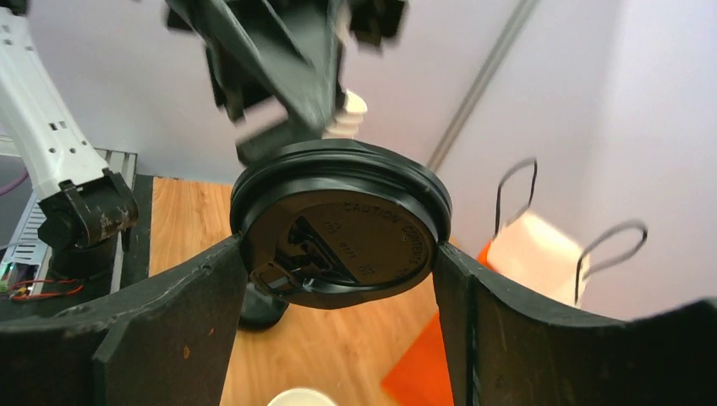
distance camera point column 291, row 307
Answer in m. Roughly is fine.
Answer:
0.57 metres
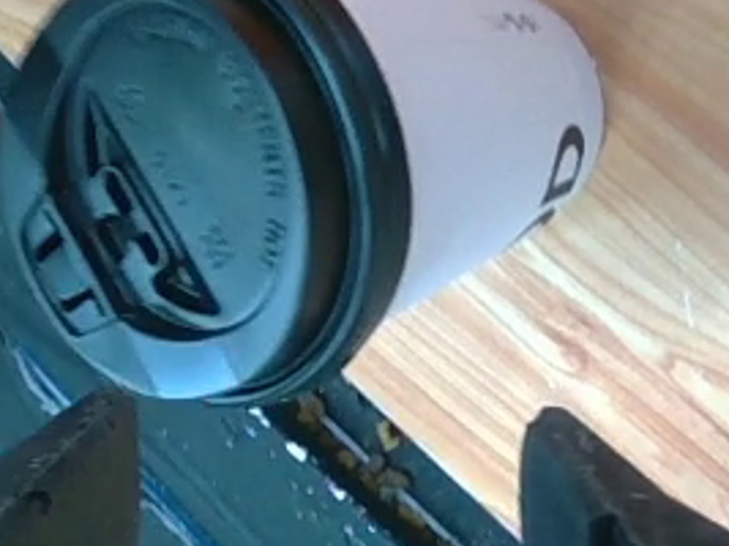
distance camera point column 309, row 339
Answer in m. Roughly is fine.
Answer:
0.20 metres
